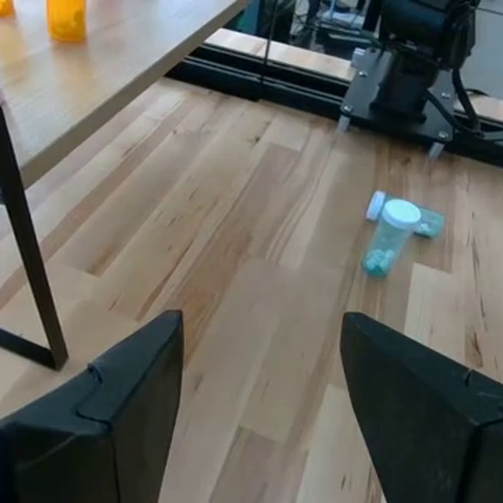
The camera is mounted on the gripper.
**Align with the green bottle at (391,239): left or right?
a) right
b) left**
a

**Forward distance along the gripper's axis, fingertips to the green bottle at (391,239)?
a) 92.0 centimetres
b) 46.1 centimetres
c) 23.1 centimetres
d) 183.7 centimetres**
c

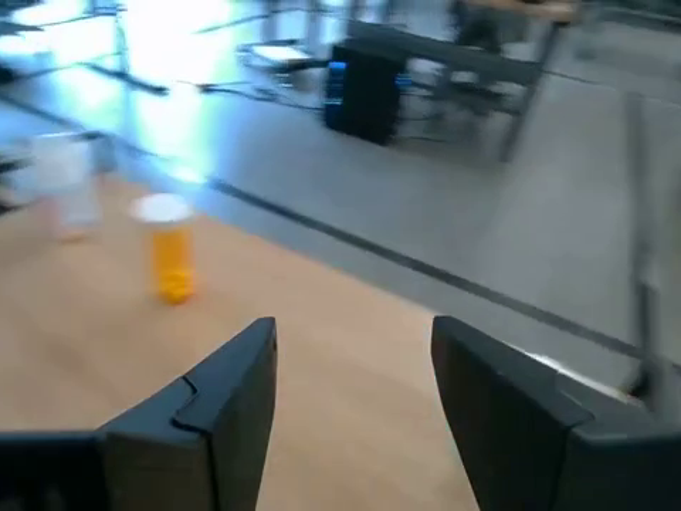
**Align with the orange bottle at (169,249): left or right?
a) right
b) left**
b

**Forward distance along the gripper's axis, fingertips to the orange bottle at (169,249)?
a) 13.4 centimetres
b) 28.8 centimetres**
a

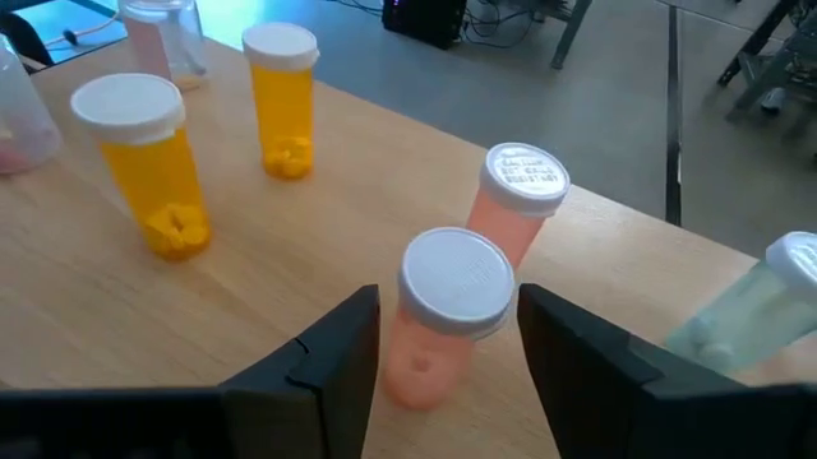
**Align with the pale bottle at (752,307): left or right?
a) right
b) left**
a

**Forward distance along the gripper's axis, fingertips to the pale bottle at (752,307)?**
1.6 centimetres

